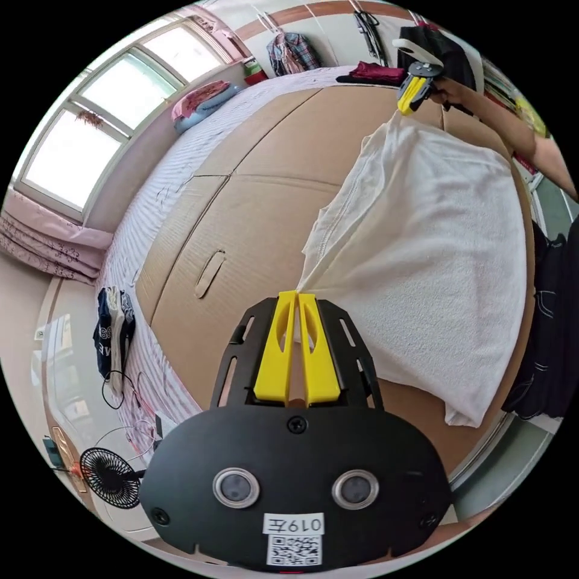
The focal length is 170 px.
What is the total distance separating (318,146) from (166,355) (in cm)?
81.2

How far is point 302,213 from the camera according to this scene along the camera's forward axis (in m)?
0.354

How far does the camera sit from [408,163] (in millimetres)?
271

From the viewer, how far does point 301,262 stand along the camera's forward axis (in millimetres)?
329

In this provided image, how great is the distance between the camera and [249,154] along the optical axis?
19.95 inches

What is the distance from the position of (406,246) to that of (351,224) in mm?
109

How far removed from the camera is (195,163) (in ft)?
2.548

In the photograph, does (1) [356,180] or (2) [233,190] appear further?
(2) [233,190]

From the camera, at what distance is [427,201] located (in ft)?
0.803

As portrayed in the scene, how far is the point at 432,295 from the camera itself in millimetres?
219

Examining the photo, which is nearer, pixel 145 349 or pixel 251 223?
pixel 251 223

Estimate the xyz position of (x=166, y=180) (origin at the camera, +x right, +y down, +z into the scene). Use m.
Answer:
(-1.007, -0.893, 0.942)

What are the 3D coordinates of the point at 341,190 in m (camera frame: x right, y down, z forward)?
(0.104, -0.218, 0.316)

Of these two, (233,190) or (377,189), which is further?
(233,190)

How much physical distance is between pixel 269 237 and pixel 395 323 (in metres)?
0.308

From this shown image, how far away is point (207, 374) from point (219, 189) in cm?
59.2

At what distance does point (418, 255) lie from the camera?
0.785ft

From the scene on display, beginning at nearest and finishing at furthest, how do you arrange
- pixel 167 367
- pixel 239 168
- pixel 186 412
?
pixel 186 412 < pixel 167 367 < pixel 239 168

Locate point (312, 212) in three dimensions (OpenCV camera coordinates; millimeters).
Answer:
(42, -175, 345)

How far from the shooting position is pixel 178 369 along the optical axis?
0.410m

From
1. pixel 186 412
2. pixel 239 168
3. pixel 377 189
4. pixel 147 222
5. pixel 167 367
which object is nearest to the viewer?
pixel 377 189

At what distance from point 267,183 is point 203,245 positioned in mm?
264

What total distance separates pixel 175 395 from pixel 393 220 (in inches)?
29.26
